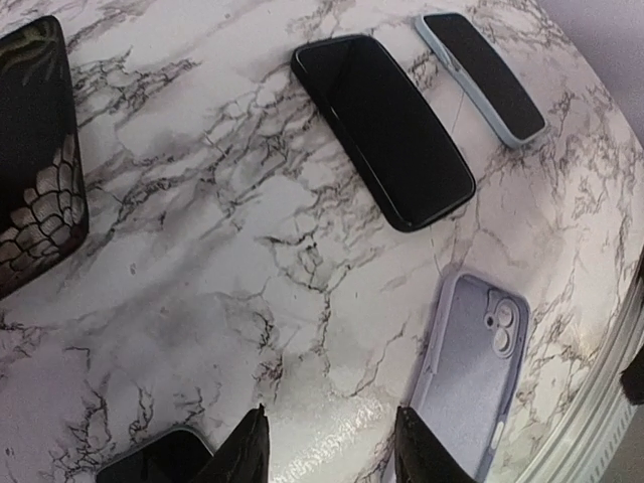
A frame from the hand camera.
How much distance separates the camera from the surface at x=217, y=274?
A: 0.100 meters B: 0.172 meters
B

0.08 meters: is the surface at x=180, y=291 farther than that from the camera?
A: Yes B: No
A

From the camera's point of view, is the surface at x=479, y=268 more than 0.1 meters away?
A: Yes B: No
A

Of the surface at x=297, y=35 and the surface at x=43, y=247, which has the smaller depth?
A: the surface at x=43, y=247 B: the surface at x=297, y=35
A

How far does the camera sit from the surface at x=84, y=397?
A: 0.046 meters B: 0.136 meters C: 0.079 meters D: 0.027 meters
B

